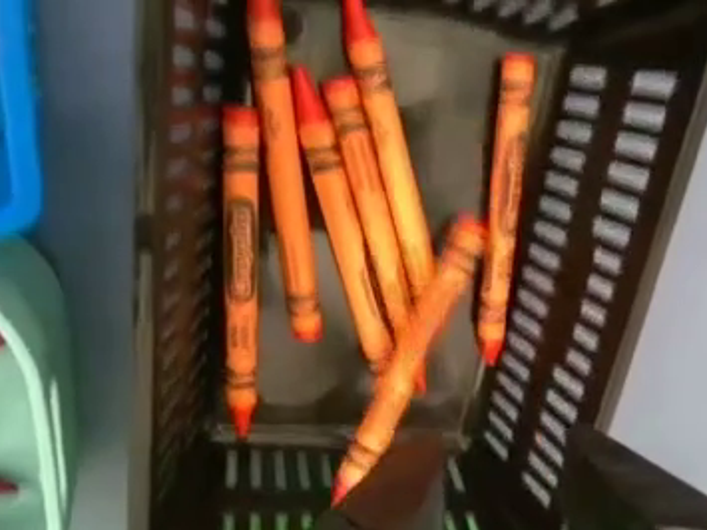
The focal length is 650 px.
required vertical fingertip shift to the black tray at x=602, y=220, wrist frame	up by 3.1 cm
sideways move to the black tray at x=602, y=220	right by 2.9 cm
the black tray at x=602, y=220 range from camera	16.3 cm
